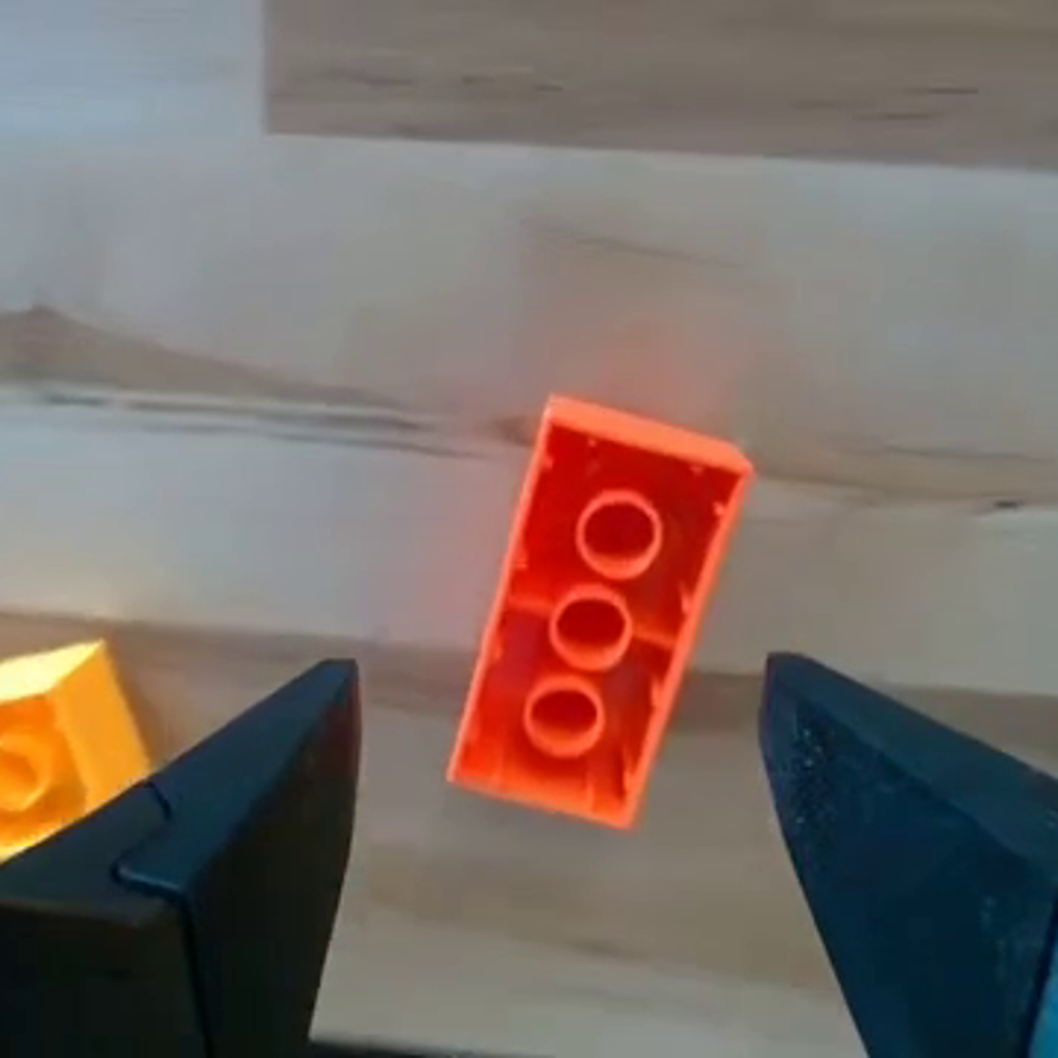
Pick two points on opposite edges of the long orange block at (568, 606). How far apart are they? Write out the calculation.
True size: about 3.1 cm
Endpoints: (500, 586), (692, 642)
Apparent size = sqrt((692 - 500)^2 + (642 - 586)^2) = 200 px
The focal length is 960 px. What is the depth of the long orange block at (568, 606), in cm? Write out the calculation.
Depth = focal length * true size / apparent size = 960 * 3.1 / 200 = 14.9 cm
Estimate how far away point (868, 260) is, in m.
0.154
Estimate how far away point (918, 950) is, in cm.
7.5
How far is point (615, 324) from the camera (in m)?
0.161
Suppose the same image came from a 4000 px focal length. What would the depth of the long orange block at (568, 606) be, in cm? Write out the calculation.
Depth = focal length * true size / apparent size = 4000 * 3.1 / 200 = 62.0 cm
